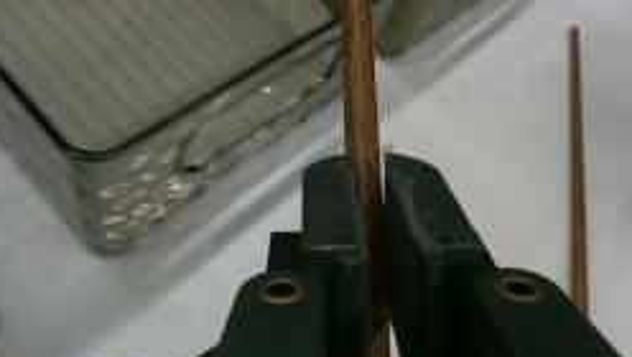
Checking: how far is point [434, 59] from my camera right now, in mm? 317 mm
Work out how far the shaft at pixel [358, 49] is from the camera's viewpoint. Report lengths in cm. 11.5 cm
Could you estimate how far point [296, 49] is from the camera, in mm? 191 mm
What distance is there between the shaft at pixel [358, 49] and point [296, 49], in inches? 3.1 in
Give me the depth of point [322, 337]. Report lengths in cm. 6.1 cm
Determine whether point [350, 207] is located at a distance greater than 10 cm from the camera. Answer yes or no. no
